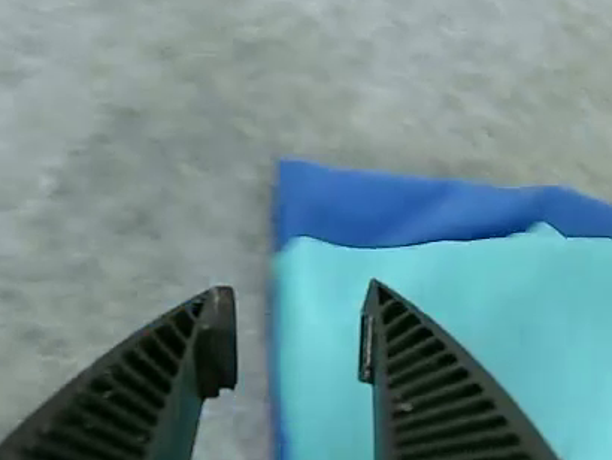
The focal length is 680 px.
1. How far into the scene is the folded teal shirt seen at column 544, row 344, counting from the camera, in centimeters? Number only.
30.0
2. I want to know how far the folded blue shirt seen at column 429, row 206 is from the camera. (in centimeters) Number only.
32.0
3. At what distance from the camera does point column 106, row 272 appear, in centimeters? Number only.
27.0
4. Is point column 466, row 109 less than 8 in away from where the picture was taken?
nope
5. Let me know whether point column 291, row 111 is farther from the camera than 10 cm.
yep
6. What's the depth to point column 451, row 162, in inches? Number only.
13.6
